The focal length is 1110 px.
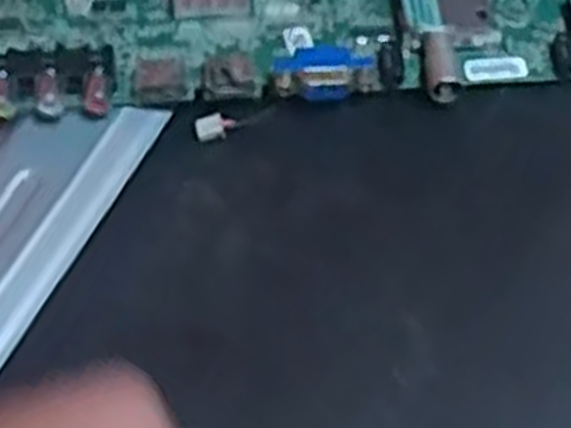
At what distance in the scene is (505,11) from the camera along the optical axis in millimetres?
362

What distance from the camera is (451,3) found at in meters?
0.352

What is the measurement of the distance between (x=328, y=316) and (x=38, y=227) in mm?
89

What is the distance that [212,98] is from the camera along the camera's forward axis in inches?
13.63

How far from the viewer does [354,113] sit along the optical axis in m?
0.346

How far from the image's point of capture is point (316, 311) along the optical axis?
310 millimetres

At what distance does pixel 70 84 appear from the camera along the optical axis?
34.1 cm

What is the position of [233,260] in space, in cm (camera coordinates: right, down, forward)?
(-1.5, 1.3, 32.1)

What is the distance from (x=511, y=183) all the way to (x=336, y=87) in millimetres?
61

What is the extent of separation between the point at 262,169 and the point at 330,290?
48 millimetres

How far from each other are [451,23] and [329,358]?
0.387 feet

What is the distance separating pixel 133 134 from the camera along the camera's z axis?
347 millimetres

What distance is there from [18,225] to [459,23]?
148 millimetres

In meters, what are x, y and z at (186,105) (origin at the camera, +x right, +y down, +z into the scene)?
(-0.030, -0.033, 0.347)

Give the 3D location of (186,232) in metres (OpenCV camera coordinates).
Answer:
(-0.029, 0.006, 0.330)

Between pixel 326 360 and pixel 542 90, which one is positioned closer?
pixel 326 360

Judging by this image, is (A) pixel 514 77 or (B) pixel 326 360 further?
(A) pixel 514 77

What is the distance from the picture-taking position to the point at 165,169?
34.5cm

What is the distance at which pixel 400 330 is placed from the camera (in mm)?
306

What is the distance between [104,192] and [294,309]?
71 mm

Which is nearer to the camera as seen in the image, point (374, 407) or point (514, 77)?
point (374, 407)
